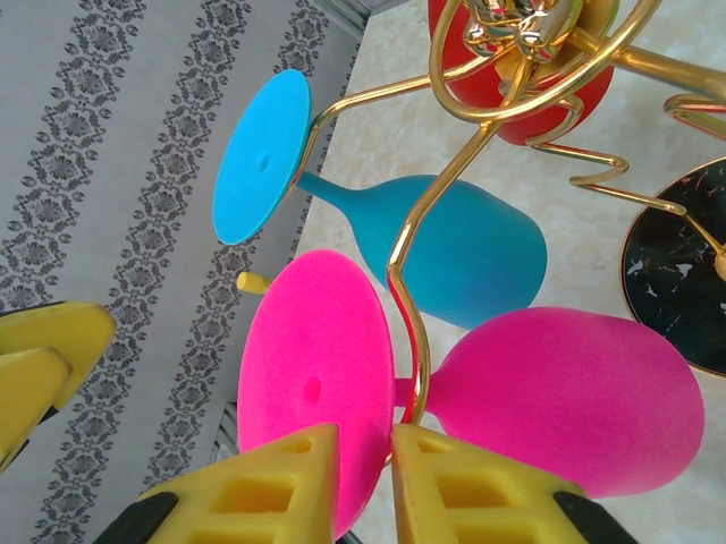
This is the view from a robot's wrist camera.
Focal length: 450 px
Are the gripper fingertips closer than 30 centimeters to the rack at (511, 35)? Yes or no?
Yes

